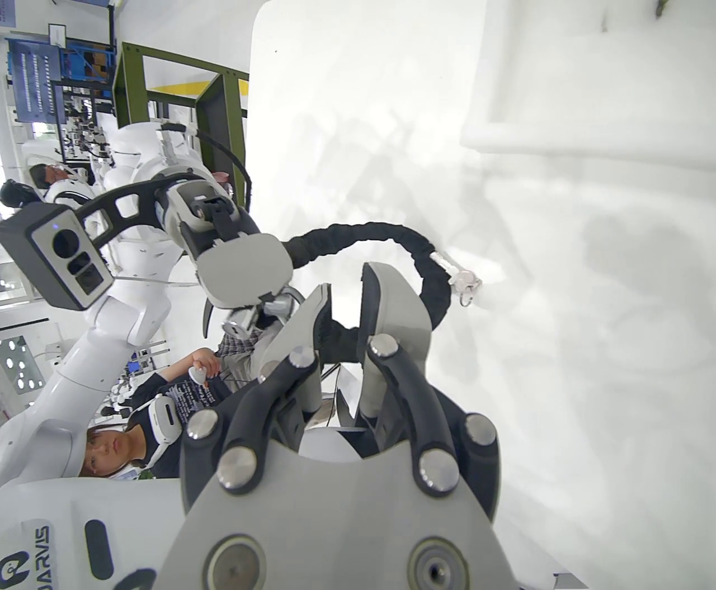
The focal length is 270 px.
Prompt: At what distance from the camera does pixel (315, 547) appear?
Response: In camera coordinates, pixel (315, 547) has a depth of 0.045 m.

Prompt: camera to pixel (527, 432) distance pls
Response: In camera coordinates, pixel (527, 432) has a depth of 0.291 m.

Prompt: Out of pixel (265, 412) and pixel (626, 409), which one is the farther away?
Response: When pixel (265, 412) and pixel (626, 409) are compared by camera distance, the farther is pixel (626, 409).

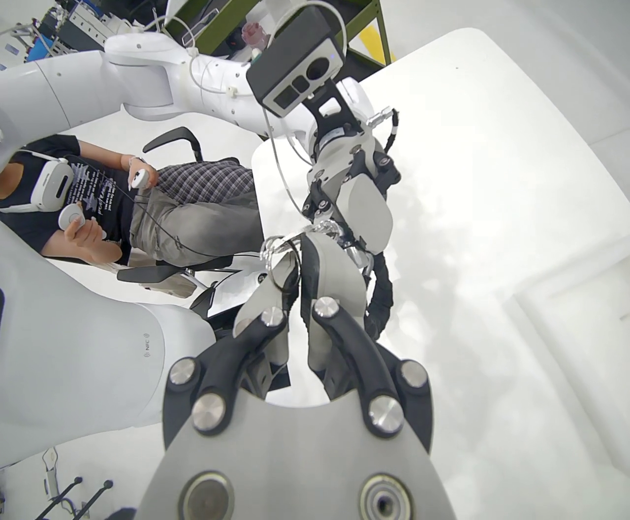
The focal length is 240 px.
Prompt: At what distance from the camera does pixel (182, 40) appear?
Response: In camera coordinates, pixel (182, 40) has a depth of 0.768 m.

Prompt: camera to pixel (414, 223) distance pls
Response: In camera coordinates, pixel (414, 223) has a depth of 0.422 m.

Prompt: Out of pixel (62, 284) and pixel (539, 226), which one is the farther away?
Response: When pixel (62, 284) and pixel (539, 226) are compared by camera distance, the farther is pixel (539, 226).

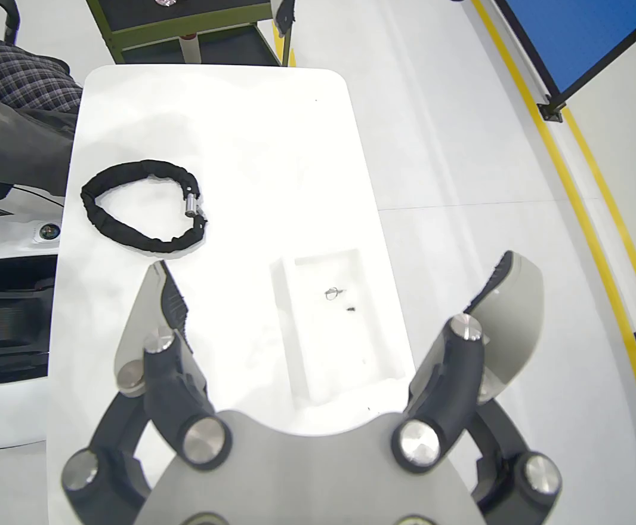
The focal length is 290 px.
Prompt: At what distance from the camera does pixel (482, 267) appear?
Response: In camera coordinates, pixel (482, 267) has a depth of 1.331 m.

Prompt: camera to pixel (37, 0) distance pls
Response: In camera coordinates, pixel (37, 0) has a depth of 1.248 m.

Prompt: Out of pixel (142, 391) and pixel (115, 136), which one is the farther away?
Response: When pixel (142, 391) and pixel (115, 136) are compared by camera distance, the farther is pixel (115, 136).

